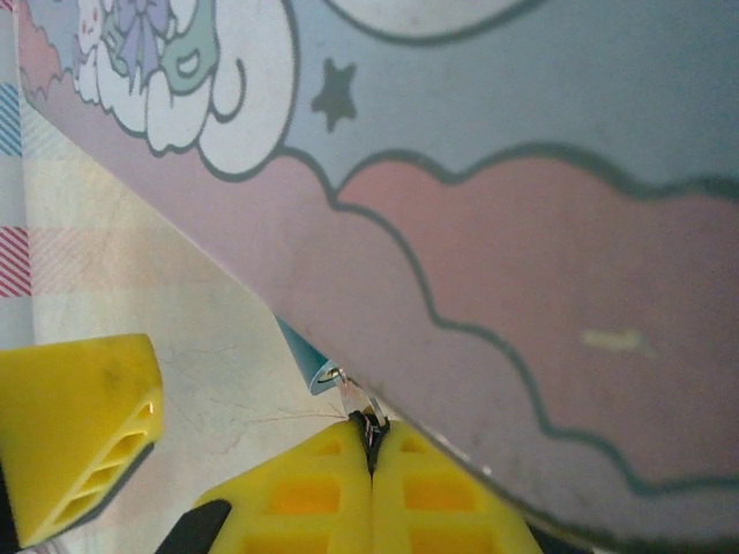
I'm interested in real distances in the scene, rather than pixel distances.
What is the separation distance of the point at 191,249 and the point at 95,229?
16.1 cm

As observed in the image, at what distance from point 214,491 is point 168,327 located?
8.04 inches

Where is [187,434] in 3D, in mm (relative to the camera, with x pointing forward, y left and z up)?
(244, 95, -84)

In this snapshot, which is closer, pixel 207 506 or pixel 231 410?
pixel 207 506

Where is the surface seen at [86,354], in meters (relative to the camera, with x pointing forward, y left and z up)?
(0.121, 0.075, -0.021)

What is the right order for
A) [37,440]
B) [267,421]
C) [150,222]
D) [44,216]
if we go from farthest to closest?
[44,216], [150,222], [267,421], [37,440]

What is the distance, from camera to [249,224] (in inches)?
1.96

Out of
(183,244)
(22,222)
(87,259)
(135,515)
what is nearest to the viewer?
(183,244)

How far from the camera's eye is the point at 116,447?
0.129 meters

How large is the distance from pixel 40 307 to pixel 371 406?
53.7 centimetres

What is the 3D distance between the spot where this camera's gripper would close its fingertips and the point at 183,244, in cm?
17.7

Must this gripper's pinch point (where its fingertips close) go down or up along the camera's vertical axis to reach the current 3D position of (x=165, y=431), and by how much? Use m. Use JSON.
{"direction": "down", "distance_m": 0.055}

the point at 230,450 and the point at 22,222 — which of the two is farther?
the point at 22,222

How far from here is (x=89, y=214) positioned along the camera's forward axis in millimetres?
343

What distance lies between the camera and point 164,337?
0.257 metres

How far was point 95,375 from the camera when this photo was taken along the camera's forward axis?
4.67 inches

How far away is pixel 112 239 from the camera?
1.017 ft

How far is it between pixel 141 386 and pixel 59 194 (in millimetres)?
373

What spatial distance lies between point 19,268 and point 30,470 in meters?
0.571

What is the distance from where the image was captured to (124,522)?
0.334 metres

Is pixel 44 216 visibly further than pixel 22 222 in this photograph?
No

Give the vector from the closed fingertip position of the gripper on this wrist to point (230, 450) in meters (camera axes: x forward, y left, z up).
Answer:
(0.118, 0.064, -0.045)

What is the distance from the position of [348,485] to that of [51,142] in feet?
1.555

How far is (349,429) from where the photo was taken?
0.281 ft

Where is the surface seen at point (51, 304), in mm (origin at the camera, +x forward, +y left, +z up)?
(456, 317, -26)

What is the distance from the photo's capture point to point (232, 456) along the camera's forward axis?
21.0cm

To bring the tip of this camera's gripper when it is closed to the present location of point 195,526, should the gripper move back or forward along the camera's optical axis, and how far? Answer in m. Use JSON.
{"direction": "back", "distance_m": 0.035}
